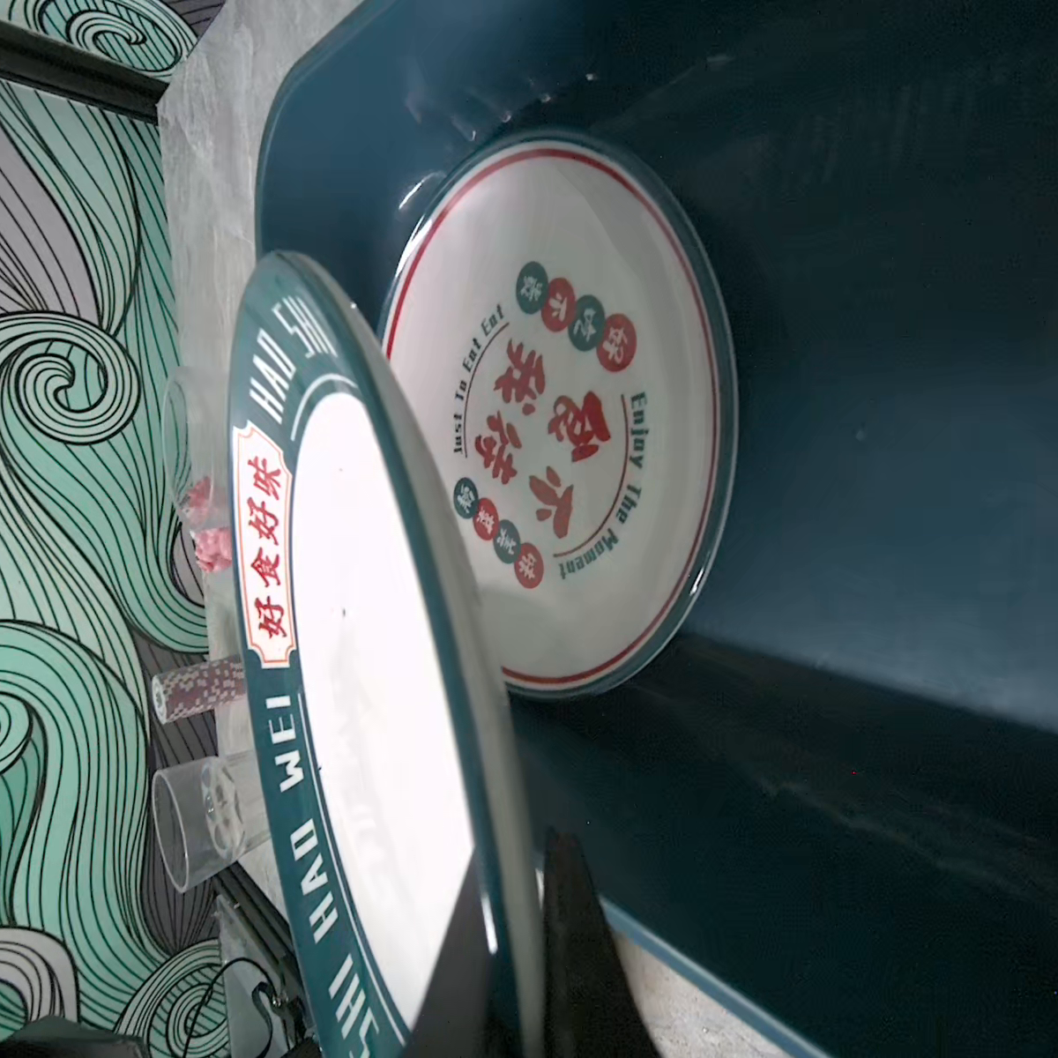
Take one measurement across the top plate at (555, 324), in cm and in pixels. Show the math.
Real span ≈ 18.2 cm
Opposite edges: (488, 150), (668, 638)
Apparent span = √((668 − 488)² + (638 − 150)²) = 520 px
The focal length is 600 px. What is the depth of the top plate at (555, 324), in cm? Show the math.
Depth = focal length × real span / apparent span = 600 × 18.2 / 520 = 21.0 cm
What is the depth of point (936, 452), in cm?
15.5
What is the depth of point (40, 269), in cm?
55.6
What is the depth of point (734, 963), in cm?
14.2
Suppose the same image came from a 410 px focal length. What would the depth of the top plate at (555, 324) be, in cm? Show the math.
Depth = focal length × real span / apparent span = 410 × 18.2 / 520 = 14.3 cm
